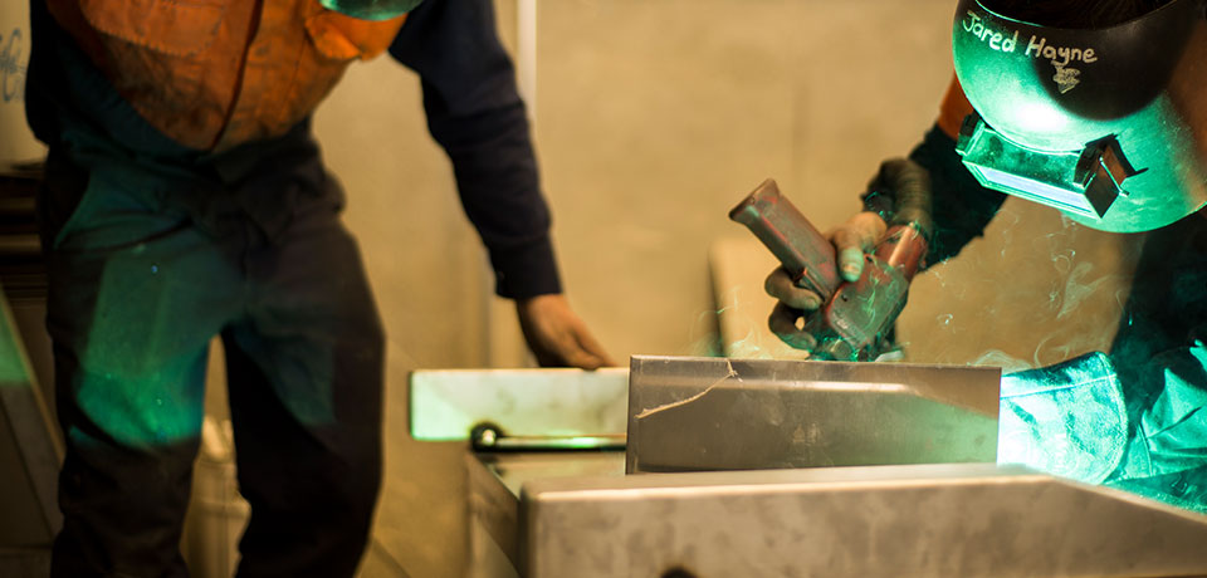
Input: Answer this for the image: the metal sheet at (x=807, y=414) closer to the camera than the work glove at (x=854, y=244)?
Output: yes
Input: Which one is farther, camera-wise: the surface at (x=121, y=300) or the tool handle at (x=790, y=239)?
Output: the surface at (x=121, y=300)
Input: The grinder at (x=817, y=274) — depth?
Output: about 1.144 metres
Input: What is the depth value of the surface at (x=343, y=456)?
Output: about 1.683 metres
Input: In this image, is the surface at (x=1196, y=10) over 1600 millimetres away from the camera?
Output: no
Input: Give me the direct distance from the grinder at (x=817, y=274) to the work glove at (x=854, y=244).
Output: about 0.055 metres
